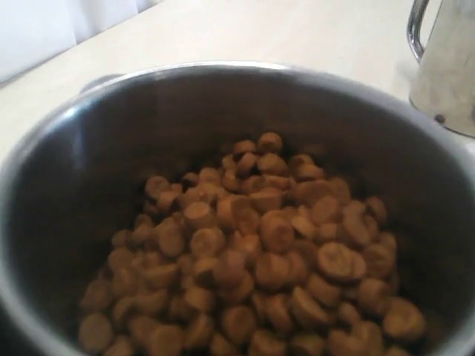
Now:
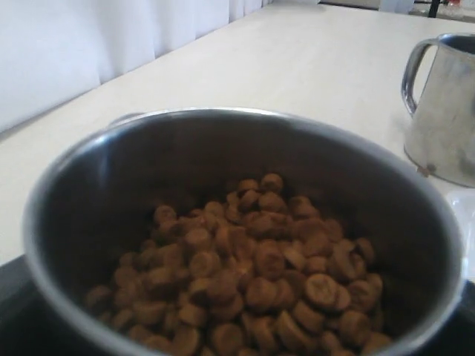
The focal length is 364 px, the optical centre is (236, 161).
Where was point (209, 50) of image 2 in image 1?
[198, 1]
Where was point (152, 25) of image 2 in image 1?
out of view
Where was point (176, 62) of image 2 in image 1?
[161, 15]
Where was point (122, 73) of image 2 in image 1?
[101, 30]
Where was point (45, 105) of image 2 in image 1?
[16, 69]
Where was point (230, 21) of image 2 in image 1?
out of view
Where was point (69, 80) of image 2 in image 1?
[41, 40]
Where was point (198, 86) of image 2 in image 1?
[185, 40]
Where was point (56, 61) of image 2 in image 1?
[23, 18]
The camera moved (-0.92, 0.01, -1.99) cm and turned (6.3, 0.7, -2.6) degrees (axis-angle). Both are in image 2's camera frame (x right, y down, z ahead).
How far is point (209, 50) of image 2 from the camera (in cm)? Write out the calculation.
In image 1: (198, 1)
Lens distortion: small
With the camera's turn undone = (198, 1) rotated by (-6.3, -0.7, 2.6) degrees = (201, 45)
Disparity in x = 201 − 209 = -8 px, too small to triangulate
Estimated depth ≈ 48.6 cm
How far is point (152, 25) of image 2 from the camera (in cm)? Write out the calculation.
In image 1: out of view, so can't triangulate
Estimated depth ≈ 41.0 cm
